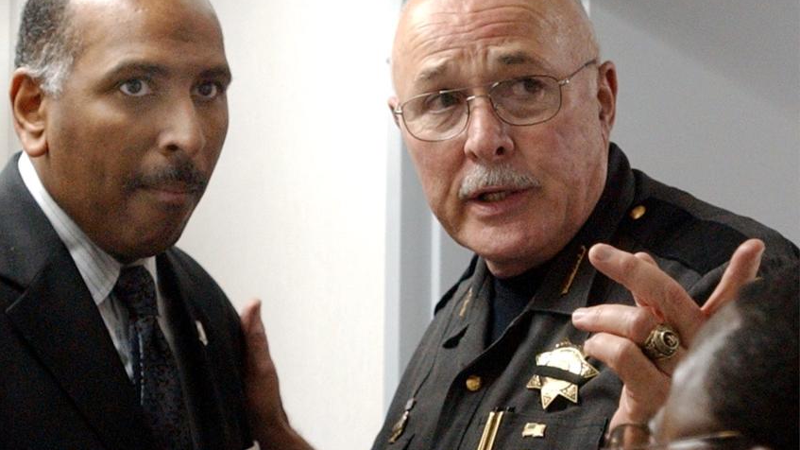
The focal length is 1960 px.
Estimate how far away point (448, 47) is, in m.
1.425
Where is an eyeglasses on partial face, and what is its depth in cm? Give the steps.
Position in the image: (502, 98)
Endpoints: (396, 121), (596, 62)
Apparent size = √((596 − 396)² + (121 − 62)²) = 209 px
Real size ≈ 15.1 cm
Distance from the camera = focal length × real size / apparent size = 1960 × 15.1 / 209 = 141.6 cm
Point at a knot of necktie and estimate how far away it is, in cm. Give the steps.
Position in the image: (137, 292)
Endpoints: (127, 267), (146, 317)
Apparent size = √((146 − 127)² + (317 − 267)²) = 53 px
Real size ≈ 3.8 cm
Distance from the camera = focal length × real size / apparent size = 1960 × 3.8 / 53 = 140.5 cm
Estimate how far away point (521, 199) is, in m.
1.404
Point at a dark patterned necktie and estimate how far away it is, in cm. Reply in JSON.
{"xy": [161, 389], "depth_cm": 137.8}
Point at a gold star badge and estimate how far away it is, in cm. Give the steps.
Position in the image: (561, 373)
Endpoints: (539, 393), (583, 354)
Apparent size = √((583 − 539)² + (393 − 354)²) = 59 px
Real size ≈ 4.0 cm
Distance from the camera = focal length × real size / apparent size = 1960 × 4.0 / 59 = 132.9 cm
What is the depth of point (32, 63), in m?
1.353
